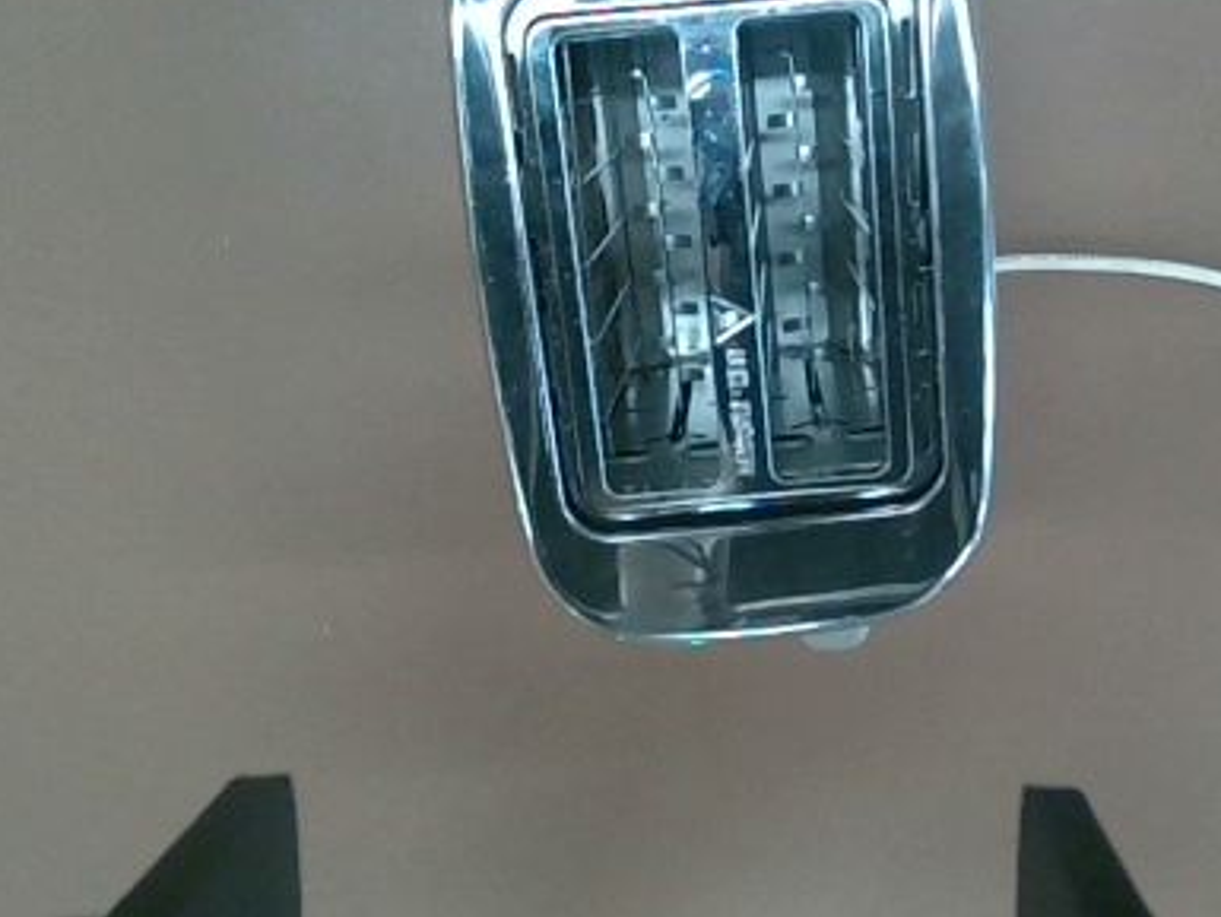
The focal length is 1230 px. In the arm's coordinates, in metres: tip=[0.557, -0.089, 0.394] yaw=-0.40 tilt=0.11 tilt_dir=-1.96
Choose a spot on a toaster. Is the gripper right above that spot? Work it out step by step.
Toaster: at (727, 315)
Where the gripper would land: (707, 395)
Gap right in the image ≈ 0.007 m
Gap up in the image ≈ 0.025 m
Image right, in the arm's axes = (cos(yaw), sin(yaw)) = (cos(-0.40), sin(-0.40)) = (0.921, -0.389)
Image up, in the arm's axes = (-sin(yaw), cos(yaw)) = (0.389, 0.921)
Move = gap right * image right + gap up * image up = 0.007 * (0.921, -0.389) + 0.025 * (0.389, 0.921) = (0.016, 0.020) m
Target = tip + move = (0.557, -0.089) + (0.016, 0.020) = (0.573, -0.069) m
Distance to move = sqrt(0.016^2 + 0.020^2) = 0.026 m
Lined up (within 0.02 m)? 0.026 >= 0.02, so no
